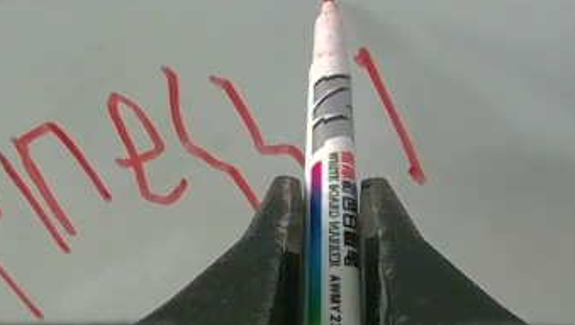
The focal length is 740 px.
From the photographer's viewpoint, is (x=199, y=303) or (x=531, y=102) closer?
(x=199, y=303)

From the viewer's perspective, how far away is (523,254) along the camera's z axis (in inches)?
9.87

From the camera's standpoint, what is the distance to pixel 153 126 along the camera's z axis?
0.812ft

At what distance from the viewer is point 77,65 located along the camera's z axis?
238 millimetres

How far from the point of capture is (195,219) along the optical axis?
26.7cm

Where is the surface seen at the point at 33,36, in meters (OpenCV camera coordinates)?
(-0.079, -0.040, 0.234)

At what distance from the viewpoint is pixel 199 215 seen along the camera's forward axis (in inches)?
10.47

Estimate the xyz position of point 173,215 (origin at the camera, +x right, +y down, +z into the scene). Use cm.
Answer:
(-4.0, 1.9, 26.8)

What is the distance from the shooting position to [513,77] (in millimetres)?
214

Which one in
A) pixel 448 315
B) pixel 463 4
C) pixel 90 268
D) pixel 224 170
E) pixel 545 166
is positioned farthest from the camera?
pixel 90 268

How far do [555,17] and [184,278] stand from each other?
164mm

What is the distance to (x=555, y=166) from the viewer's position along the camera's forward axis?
22.9cm

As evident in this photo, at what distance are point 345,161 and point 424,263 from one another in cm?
3.7

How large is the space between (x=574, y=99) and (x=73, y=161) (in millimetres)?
167

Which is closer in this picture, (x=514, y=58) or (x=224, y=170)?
(x=514, y=58)

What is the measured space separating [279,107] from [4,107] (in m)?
0.09

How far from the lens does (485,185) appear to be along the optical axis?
237 millimetres

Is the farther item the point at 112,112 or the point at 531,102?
the point at 112,112

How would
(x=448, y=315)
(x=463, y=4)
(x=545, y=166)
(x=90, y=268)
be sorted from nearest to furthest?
(x=448, y=315), (x=463, y=4), (x=545, y=166), (x=90, y=268)

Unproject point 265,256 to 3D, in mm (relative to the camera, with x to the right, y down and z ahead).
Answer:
(-3, 14, 113)

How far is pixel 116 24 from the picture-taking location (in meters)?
0.23

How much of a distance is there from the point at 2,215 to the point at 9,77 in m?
0.06

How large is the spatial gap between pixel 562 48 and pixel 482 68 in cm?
2.4
